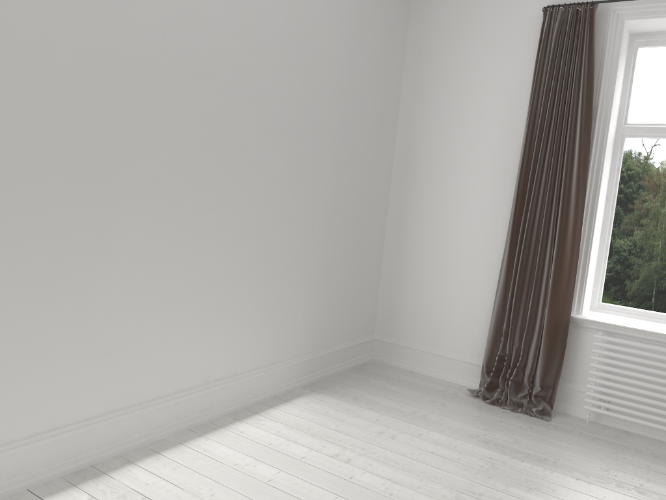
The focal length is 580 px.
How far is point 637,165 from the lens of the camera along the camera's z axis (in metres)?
3.97

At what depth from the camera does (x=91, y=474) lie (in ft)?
8.26

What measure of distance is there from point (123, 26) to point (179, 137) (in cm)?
55

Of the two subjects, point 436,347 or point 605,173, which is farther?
point 436,347

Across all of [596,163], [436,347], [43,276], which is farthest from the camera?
[436,347]

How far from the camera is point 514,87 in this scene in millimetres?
4070

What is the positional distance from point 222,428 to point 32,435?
1017mm

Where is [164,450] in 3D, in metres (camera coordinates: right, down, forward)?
(-0.82, 0.98, 2.80)

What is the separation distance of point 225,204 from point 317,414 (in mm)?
1368

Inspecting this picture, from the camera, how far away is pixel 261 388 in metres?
3.58

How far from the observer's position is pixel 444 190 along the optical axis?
4376 millimetres

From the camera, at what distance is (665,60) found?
12.7ft

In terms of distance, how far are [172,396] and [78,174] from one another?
1237 millimetres

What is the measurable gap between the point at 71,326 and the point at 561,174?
10.1ft

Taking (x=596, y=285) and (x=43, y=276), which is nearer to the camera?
(x=43, y=276)

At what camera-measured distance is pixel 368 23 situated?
159 inches

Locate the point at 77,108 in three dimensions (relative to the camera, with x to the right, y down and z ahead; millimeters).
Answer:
(-1032, -572, 2332)

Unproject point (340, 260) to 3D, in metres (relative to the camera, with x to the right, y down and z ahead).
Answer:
(0.05, 0.07, 4.15)

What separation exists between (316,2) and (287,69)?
50 cm

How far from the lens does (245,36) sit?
10.0 feet

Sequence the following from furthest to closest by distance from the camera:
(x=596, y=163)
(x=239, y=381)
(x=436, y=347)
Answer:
(x=436, y=347), (x=596, y=163), (x=239, y=381)

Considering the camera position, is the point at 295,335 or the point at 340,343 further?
the point at 340,343

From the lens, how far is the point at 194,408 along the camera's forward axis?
311 cm
